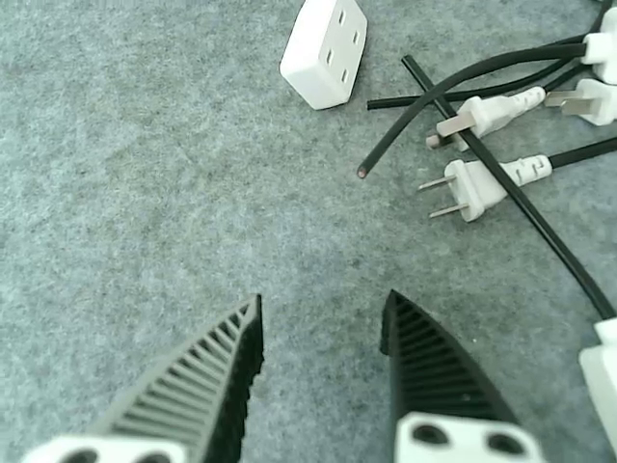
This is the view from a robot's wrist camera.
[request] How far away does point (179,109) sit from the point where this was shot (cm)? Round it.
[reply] 17
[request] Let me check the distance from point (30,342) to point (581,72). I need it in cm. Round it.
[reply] 22
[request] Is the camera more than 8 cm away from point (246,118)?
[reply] Yes
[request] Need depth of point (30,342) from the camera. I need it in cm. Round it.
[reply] 15
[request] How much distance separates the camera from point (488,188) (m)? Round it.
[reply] 0.14
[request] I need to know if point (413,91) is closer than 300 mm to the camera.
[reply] Yes
